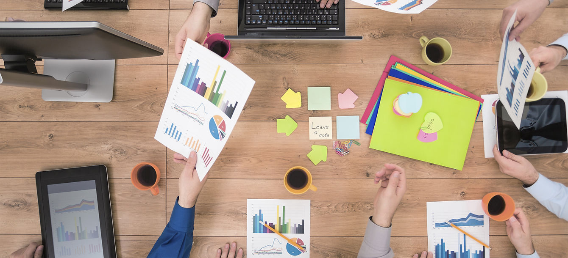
The monitor stand near (80, 75) lies at a distance from the printed chart paper near (203, 105) of about 0.477 m.
Relative to the camera, point (270, 57) sits at a depth of 1.106 m.
As the crow flies, the yellow coffee mug near (537, 86) to the green folder near (409, 127) is 0.373 m.
The distance from the camera to the orange coffee mug near (498, 206) is 1.059 m.
